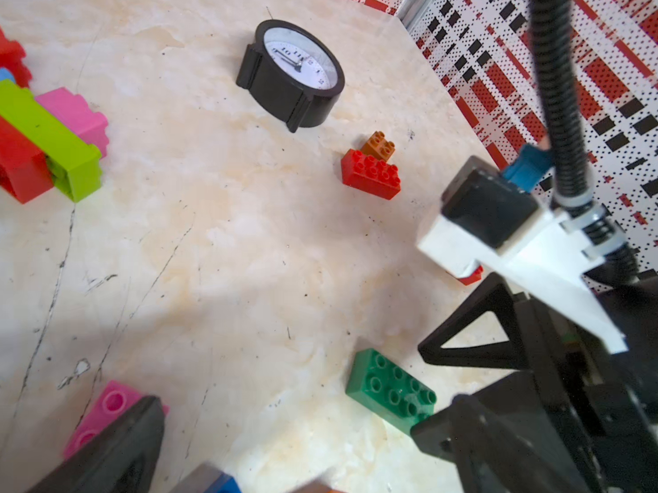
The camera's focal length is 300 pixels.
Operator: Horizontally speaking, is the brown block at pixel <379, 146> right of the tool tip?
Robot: yes
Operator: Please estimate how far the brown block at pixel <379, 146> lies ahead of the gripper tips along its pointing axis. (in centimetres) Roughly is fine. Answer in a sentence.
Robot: Depth-wise, along the approach, the brown block at pixel <379, 146> lies in front of the fingers by 29 centimetres.
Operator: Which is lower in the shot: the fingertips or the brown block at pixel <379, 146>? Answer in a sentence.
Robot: In the shot, the fingertips appear lower than the brown block at pixel <379, 146>.
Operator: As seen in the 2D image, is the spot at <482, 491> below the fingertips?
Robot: Yes.
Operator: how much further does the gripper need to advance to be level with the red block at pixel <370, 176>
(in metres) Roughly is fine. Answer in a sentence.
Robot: Along the tool axis, the red block at pixel <370, 176> sits beyond the tool tip by 0.25 metres.
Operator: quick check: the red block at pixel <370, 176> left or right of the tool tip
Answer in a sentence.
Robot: Relative to the gripper, the red block at pixel <370, 176> is on the right.
